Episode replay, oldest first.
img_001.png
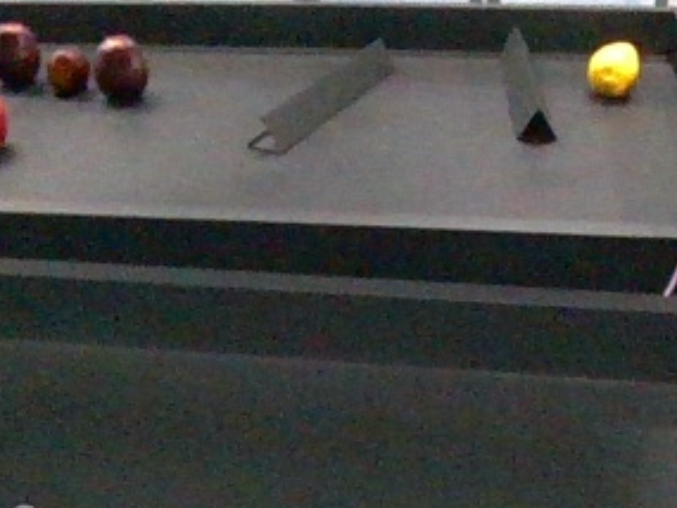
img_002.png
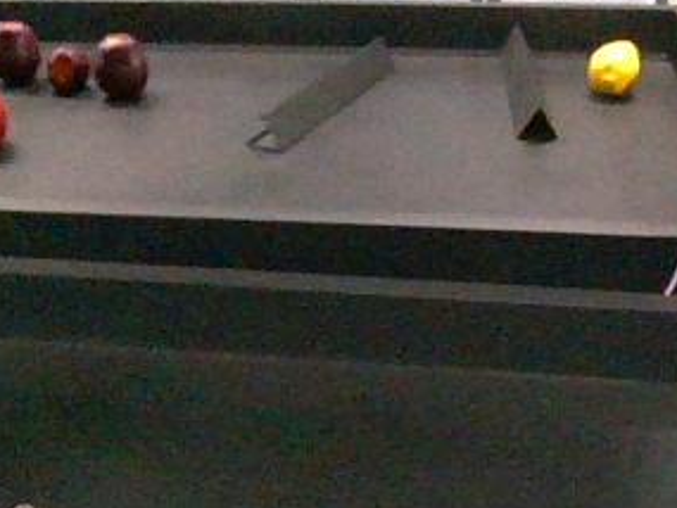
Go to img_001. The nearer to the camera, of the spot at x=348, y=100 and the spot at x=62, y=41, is the spot at x=348, y=100.
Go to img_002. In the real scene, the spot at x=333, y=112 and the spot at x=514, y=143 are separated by 25 cm, point to point.
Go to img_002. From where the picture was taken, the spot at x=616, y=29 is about 145 cm away.
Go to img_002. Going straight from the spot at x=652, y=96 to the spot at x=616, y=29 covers 19 cm.
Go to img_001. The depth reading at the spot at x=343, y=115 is 129 cm.
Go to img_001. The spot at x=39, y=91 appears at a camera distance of 142 cm.
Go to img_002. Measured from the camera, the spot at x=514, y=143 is 118 cm away.
